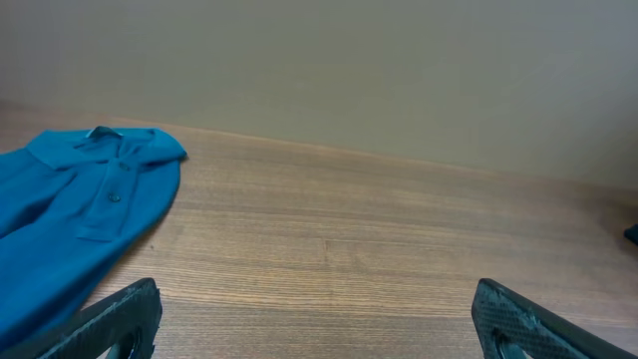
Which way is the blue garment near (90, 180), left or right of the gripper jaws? left
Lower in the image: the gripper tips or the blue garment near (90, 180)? the gripper tips
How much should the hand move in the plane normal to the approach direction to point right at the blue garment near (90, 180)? left by 26.1 cm, then down by 8.9 cm
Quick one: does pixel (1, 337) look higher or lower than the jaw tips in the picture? lower
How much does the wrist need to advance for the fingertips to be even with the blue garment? around 25.6 cm
